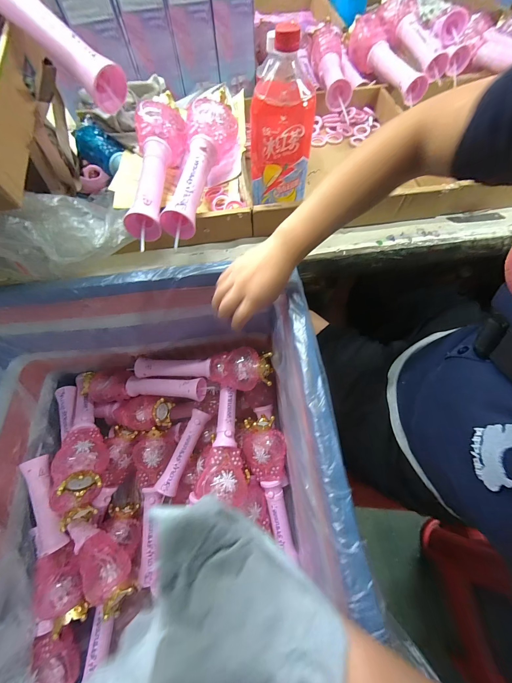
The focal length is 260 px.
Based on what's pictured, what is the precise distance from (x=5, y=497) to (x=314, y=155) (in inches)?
36.79

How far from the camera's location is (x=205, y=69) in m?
0.594

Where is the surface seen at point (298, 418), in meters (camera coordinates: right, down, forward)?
(0.060, 0.108, 0.360)

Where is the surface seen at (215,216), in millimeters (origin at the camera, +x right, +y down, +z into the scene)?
(-63, -197, 404)

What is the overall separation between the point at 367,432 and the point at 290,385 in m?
0.156

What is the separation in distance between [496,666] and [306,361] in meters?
0.920

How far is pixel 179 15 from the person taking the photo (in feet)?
1.693

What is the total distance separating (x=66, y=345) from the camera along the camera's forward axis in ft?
1.718

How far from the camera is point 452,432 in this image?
0.226 metres

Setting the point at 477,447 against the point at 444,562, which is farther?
the point at 444,562

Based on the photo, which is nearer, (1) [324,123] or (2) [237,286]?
(2) [237,286]

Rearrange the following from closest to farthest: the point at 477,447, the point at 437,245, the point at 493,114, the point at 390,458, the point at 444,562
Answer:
the point at 477,447 < the point at 493,114 < the point at 390,458 < the point at 437,245 < the point at 444,562

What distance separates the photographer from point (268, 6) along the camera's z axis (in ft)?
2.878

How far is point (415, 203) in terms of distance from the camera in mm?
435

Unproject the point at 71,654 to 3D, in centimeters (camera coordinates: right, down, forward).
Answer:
(-34.9, 59.0, 48.3)

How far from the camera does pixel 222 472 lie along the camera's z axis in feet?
1.550

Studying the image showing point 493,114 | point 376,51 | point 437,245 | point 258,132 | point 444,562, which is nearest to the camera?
point 493,114

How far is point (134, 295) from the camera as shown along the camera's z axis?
1.372ft

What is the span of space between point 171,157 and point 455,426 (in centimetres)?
55.0

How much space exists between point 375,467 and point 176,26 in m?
0.927

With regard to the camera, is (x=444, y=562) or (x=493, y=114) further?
(x=444, y=562)

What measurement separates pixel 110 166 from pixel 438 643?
1.306m

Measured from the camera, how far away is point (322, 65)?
0.586m
